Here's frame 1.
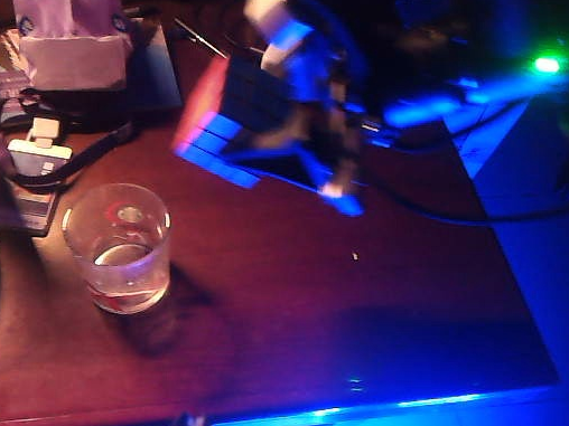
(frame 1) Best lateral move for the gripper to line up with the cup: left.
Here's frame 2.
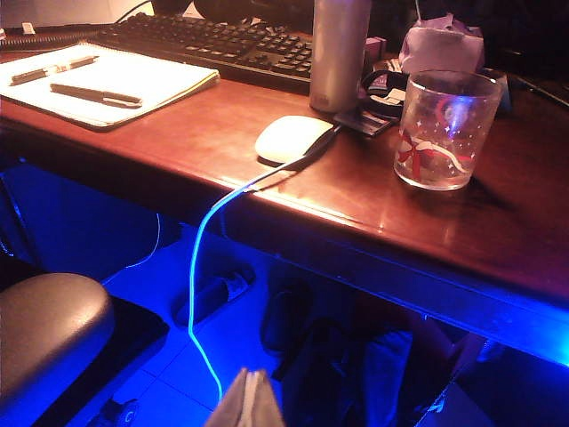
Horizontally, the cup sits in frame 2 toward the right.
